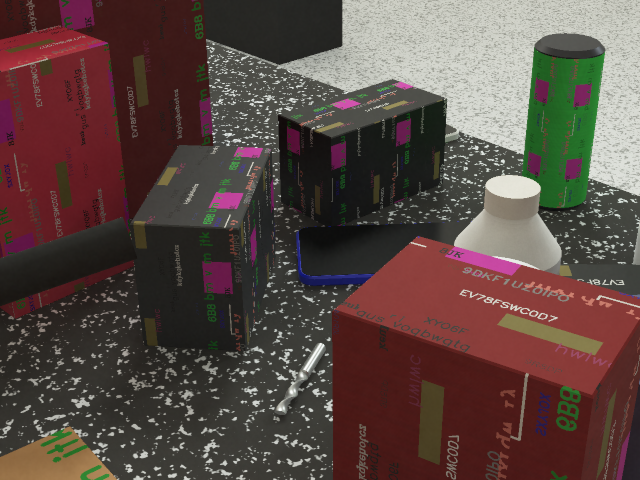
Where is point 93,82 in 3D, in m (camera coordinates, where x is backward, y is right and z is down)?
(-0.643, -0.149, -0.104)

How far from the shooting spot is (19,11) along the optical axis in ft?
2.17

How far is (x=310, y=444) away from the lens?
54.6cm

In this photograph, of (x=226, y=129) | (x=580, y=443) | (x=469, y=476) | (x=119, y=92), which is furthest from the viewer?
(x=226, y=129)

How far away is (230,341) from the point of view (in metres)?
0.62

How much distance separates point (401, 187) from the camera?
0.81 meters

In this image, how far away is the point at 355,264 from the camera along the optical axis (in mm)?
705

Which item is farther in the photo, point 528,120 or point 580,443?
point 528,120

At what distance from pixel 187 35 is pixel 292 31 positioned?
9.352 ft

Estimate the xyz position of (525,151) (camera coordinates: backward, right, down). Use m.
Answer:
(-0.790, 0.166, -0.072)

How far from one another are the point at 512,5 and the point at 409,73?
1.01m

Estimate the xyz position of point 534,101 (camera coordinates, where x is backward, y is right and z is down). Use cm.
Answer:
(-76.2, 16.7, -10.8)

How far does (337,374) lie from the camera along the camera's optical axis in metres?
0.38

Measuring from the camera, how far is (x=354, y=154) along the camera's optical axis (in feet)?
2.48

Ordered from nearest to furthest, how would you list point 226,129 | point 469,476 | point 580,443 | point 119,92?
point 580,443 < point 469,476 < point 119,92 < point 226,129

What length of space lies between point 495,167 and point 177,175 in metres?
0.33

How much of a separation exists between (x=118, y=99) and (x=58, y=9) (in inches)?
3.40

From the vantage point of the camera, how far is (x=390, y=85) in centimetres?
83.0

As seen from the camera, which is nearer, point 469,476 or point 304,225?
point 469,476

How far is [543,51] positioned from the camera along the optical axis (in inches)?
29.10

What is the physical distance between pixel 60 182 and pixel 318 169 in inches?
7.97

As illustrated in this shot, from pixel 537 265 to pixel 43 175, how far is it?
1.057 feet

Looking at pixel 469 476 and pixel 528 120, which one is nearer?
pixel 469 476
